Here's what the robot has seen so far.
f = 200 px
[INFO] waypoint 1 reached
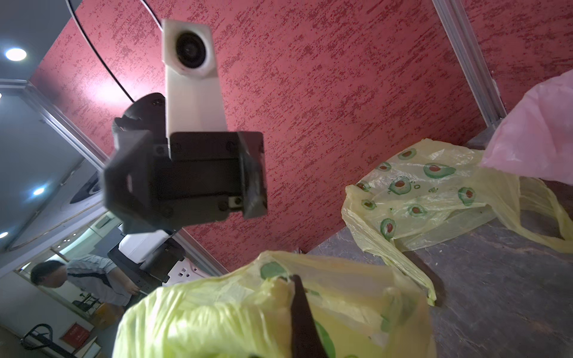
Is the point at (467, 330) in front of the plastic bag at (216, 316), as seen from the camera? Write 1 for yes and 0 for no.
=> 0
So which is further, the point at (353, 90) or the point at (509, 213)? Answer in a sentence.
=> The point at (353, 90) is deeper.
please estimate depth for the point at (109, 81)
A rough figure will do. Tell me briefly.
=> 0.58 meters.
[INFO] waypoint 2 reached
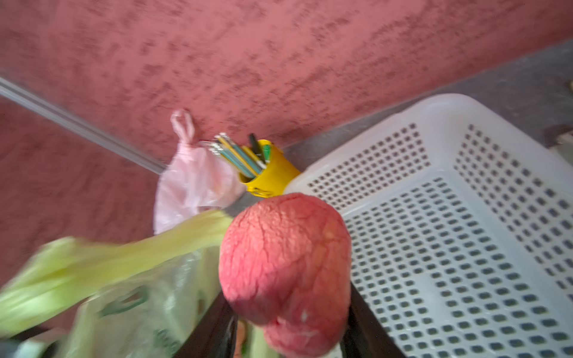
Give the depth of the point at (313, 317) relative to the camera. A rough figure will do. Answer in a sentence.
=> Its depth is about 0.06 meters.
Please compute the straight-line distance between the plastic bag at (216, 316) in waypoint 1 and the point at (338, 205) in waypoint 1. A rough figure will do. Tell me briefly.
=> Somewhere around 0.68 meters.
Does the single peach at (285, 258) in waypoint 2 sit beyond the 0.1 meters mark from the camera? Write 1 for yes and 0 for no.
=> 0
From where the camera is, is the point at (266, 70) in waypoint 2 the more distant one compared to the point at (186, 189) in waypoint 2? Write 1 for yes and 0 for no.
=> 0
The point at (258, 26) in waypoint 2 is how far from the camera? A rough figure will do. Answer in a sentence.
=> I'd say 0.33 meters.
